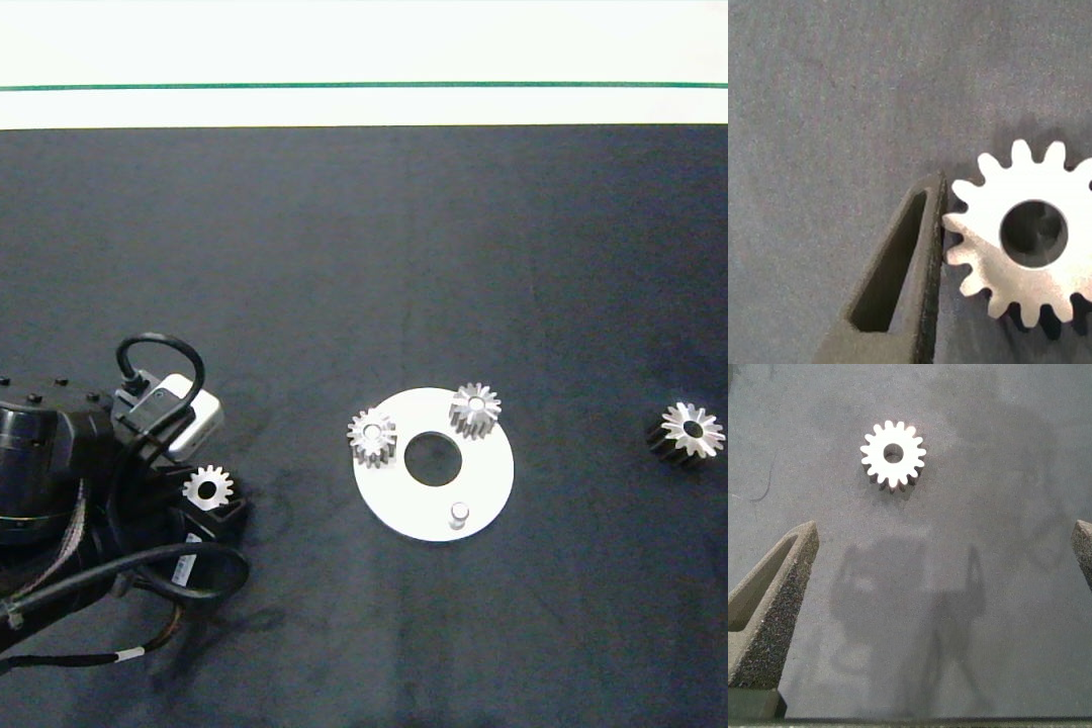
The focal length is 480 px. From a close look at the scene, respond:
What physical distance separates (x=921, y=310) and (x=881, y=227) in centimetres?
5.6

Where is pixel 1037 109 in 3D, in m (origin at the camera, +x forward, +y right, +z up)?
(0.125, 0.034, 0.019)

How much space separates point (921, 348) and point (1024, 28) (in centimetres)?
8.7

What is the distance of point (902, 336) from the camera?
0.075m

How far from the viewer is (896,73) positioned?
0.435 ft

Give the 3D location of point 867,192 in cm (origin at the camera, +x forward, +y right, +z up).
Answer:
(13.6, -1.1, -0.3)

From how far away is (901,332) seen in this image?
0.249 feet

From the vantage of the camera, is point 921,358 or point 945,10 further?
point 945,10

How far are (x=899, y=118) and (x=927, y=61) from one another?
1.7 cm

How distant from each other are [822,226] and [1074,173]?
71 millimetres

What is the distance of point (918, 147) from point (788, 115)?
1.46 inches

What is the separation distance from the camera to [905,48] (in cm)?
13.2

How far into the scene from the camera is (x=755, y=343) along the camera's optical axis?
0.146 metres

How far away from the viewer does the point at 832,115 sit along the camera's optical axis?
0.137 m

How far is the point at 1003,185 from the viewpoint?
0.372ft

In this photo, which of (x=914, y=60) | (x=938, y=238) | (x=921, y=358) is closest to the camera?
(x=921, y=358)

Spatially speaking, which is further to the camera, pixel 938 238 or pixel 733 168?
pixel 733 168

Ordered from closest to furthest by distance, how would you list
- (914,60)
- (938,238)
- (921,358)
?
(921,358)
(938,238)
(914,60)

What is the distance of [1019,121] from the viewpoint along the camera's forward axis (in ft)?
0.414

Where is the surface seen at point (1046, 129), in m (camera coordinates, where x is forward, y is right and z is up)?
(0.125, 0.036, 0.014)

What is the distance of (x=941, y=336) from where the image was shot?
13.4cm

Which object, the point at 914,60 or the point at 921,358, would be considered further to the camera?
the point at 914,60
